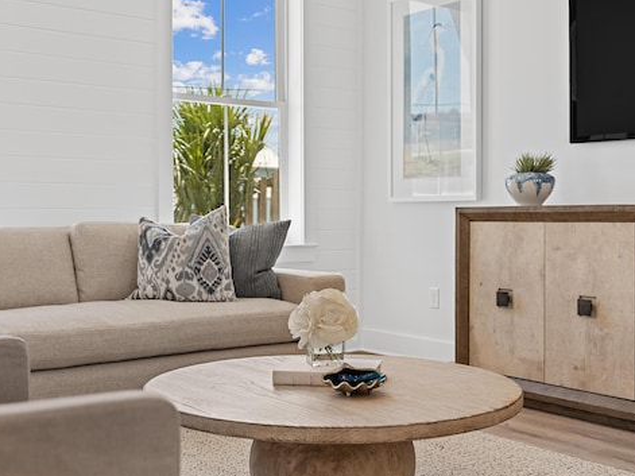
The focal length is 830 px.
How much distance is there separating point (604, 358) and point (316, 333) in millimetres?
1569

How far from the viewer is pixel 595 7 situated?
3829 millimetres

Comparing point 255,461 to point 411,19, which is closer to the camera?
point 255,461

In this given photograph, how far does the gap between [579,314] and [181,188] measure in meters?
2.40

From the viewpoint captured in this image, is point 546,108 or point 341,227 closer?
point 546,108

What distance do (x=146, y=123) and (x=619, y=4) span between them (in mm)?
2462

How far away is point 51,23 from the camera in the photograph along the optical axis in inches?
165

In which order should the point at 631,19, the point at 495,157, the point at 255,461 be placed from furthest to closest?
the point at 495,157, the point at 631,19, the point at 255,461

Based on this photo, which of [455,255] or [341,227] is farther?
[341,227]

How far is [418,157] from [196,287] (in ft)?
5.86

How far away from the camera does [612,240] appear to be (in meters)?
3.29

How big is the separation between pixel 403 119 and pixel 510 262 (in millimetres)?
1577

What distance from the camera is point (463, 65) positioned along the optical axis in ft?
15.0

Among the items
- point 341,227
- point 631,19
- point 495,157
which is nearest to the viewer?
point 631,19

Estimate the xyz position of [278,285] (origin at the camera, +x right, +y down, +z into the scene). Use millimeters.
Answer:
(-185, 224, 3943)

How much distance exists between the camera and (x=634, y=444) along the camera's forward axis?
307 cm

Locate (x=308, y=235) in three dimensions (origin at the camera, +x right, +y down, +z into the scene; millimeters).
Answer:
(-58, -17, 5136)

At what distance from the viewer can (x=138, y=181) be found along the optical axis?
4.47m

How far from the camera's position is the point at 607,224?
10.9 feet

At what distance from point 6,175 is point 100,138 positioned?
20.4 inches

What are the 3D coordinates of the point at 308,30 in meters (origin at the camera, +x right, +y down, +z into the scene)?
(-0.06, -1.28, 5.13)

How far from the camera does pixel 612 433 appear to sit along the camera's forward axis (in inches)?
127

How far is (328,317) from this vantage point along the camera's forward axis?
227cm
